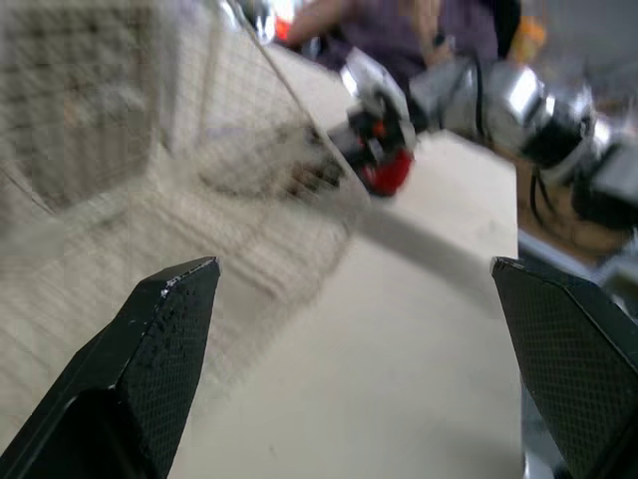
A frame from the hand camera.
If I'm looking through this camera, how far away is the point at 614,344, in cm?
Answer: 6.1 cm, roughly.
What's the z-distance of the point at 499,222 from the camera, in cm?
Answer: I'd say 51.9 cm.
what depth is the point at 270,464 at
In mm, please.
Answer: The depth is 208 mm.
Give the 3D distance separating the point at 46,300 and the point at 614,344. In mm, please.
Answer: About 264 mm apart.
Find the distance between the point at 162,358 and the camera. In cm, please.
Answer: 6.8 cm, roughly.
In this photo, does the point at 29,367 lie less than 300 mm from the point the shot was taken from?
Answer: Yes.
